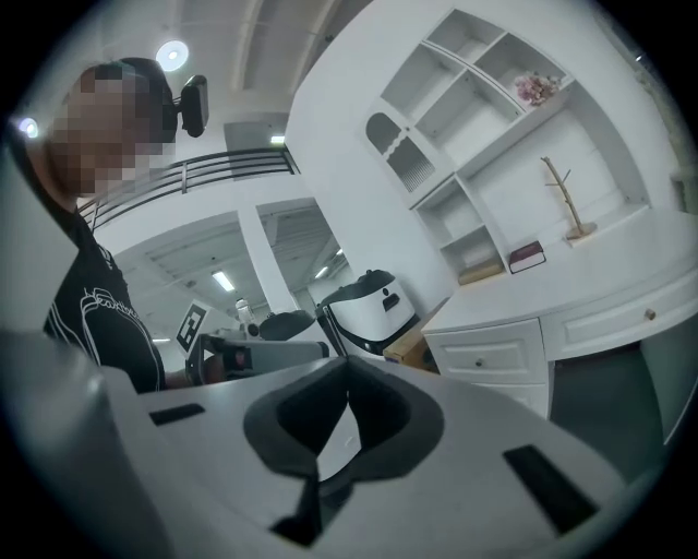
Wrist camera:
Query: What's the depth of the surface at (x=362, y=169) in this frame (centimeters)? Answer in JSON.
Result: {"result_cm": 125.9}
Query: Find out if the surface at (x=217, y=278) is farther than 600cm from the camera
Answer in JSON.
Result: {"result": false}
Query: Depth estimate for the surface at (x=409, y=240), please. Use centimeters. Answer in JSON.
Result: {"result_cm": 115.9}
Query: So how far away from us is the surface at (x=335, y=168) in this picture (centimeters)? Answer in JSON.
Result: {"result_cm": 150.3}
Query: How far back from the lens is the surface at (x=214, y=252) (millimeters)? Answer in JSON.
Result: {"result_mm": 2244}
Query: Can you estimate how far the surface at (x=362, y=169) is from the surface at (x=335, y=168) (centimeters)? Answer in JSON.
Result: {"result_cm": 40.4}
